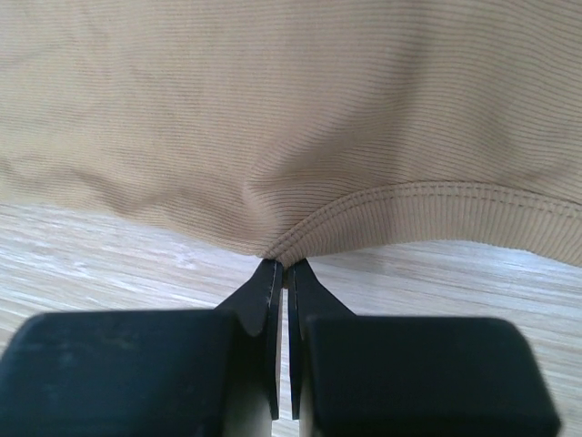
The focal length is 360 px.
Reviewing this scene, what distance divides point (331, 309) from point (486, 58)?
9.2 centimetres

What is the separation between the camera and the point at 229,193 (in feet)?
0.506

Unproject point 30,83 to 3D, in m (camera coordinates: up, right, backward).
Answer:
(0.066, -0.128, -0.172)

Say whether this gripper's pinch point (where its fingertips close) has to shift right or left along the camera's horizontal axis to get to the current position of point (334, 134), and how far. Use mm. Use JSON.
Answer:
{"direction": "right", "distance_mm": 18}

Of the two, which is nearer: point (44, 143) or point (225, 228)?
point (225, 228)

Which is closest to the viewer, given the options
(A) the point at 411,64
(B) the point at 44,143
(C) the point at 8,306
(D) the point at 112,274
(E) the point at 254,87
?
(A) the point at 411,64

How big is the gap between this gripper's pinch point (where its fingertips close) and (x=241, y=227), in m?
0.024

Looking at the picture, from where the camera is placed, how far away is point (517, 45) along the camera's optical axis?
0.107 meters

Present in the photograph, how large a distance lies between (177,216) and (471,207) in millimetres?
121

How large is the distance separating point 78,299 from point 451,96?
0.234m

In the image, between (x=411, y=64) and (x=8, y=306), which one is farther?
(x=8, y=306)

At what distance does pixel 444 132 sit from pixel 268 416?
0.101 metres

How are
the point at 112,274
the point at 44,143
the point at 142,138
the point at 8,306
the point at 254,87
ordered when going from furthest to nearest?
the point at 8,306
the point at 112,274
the point at 44,143
the point at 142,138
the point at 254,87

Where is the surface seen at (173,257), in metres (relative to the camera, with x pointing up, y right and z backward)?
(-0.020, -0.062, -0.186)

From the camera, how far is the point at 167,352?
0.033m

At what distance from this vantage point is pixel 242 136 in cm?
14.4

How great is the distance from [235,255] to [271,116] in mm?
71

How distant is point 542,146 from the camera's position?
0.370ft

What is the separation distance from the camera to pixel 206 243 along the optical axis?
17.7 cm

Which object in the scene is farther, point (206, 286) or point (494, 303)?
point (206, 286)

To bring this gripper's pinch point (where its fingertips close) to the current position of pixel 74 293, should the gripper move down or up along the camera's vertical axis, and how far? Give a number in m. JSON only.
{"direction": "down", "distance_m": 0.029}

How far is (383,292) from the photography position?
0.509ft

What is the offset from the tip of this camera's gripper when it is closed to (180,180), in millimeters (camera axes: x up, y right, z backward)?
(35, -48, -12)

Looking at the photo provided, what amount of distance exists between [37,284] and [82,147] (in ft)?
0.377

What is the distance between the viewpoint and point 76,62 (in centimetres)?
16.0

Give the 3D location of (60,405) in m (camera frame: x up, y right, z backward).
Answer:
(-0.016, -0.020, -0.030)

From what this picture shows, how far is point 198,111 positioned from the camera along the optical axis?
0.485ft
